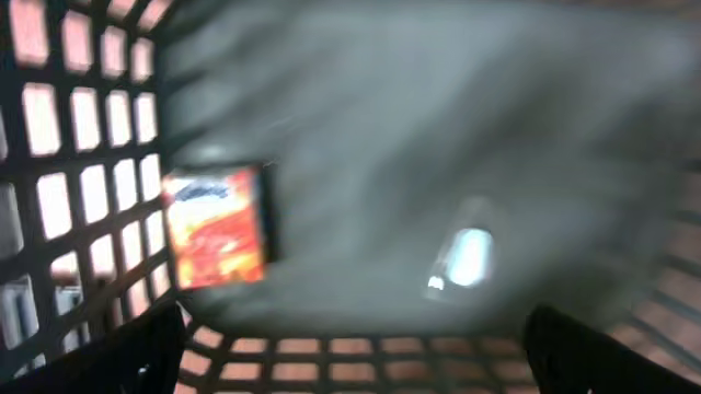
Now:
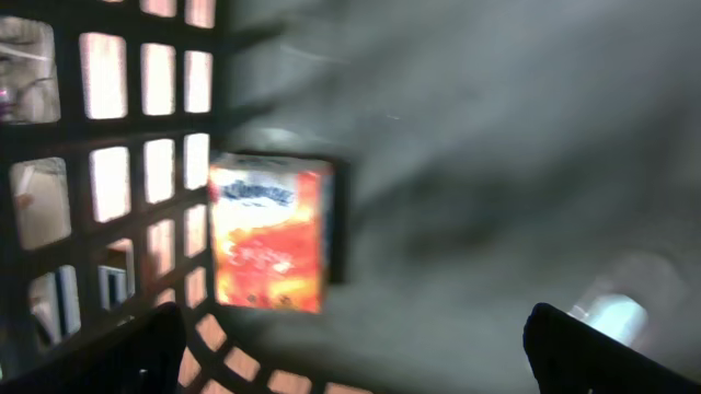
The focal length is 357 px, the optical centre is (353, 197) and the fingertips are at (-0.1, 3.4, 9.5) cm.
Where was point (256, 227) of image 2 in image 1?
[205, 219]
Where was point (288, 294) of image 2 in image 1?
[237, 269]
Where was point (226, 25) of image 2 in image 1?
[161, 75]
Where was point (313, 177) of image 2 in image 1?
[244, 175]
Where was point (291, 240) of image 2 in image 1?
[233, 225]
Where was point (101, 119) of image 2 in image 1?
[80, 151]
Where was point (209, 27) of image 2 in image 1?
[151, 75]
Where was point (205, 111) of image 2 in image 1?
[153, 138]
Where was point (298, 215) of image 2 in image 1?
[236, 205]
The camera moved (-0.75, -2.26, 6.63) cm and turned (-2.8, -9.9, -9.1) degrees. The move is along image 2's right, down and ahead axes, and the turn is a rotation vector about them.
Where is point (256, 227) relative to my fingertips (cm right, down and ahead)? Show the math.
In image 1: (205, 219)
Lens distortion: small
With the camera's turn undone = (205, 219) rotated by (2.8, 9.9, 9.1) degrees = (273, 183)
Parallax in y = 183 - 227 = -44 px
Pixels from centre = 183 - 197 = -14 px
Depth = (focal length * move down - pixels from centre * move ahead) / parallax = (357 * (-2.26) - (-14) * 6.63) / (-44) = (-806.82 - (-92.82)) / (-44) = -714 / (-44) = 16.2 cm
Right of the camera = (x - centre x) * depth / focal length = (256 - 353) * 16.2 / 357 = -4.4 cm
Down from the camera = (y - centre y) * depth / focal length = (227 - 197) * 16.2 / 357 = 1.4 cm
From the fingertips = (right, down, depth) - fingertips = (-4.4, 1.4, 16.2) - (-0.1, 3.4, 9.5) = (-4.3, -2.0, 6.7) cm
Would the fingertips close on that exact spot? no
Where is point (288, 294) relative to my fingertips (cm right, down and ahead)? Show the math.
In image 1: (237, 269)
Lens distortion: small
With the camera's turn undone = (237, 269) rotated by (2.8, 9.9, 9.1) degrees = (295, 235)
Parallax in y = 235 - 294 = -59 px
Pixels from centre = 235 - 197 = 38 px
Depth = (focal length * move down - pixels from centre * move ahead) / parallax = (357 * (-2.26) - 38 * 6.63) / (-59) = (-806.82 - 251.94) / (-59) = -1058.76 / (-59) = 17.9 cm
Right of the camera = (x - centre x) * depth / focal length = (288 - 353) * 17.9 / 357 = -3.3 cm
Down from the camera = (y - centre y) * depth / focal length = (294 - 197) * 17.9 / 357 = 4.9 cm
From the fingertips = (right, down, depth) - fingertips = (-3.3, 4.9, 17.9) - (-0.1, 3.4, 9.5) = (-3.2, 1.5, 8.4) cm
Would the fingertips close on that exact spot? no
